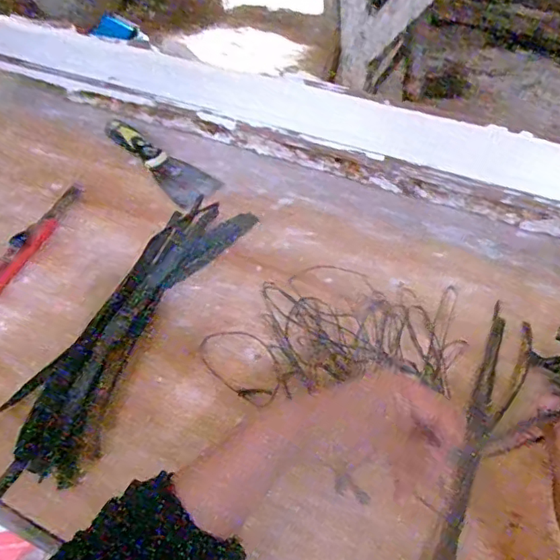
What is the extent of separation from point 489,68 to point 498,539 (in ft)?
7.770

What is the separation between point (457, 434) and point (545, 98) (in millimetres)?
2341

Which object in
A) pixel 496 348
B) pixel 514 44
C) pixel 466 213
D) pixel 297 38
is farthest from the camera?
pixel 297 38

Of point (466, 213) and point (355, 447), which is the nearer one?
point (355, 447)

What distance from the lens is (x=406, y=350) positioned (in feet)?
1.504

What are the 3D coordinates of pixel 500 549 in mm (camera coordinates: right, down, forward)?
(155, 190, 348)

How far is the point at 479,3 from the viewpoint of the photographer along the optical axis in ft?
7.081

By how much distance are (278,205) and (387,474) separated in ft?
1.105

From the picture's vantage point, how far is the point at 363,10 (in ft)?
4.636

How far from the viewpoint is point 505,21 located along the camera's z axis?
2.181m

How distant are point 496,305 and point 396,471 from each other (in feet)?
0.639

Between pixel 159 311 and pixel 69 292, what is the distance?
0.359 ft

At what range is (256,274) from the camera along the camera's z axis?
0.556m

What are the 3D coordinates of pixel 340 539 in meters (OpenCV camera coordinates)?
(0.043, 0.187, 0.365)

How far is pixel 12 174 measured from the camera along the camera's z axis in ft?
2.391

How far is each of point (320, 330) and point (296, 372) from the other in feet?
0.165

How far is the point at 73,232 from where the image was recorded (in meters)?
0.613

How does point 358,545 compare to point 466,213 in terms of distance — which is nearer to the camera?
point 358,545

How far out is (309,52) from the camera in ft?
9.045

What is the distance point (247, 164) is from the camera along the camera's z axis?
2.235 feet

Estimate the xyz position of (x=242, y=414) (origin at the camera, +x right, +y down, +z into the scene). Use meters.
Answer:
(-0.030, 0.112, 0.434)

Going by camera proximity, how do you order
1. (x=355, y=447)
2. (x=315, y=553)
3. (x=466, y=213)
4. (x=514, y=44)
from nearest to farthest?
(x=315, y=553) < (x=355, y=447) < (x=466, y=213) < (x=514, y=44)

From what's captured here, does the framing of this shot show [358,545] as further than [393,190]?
No
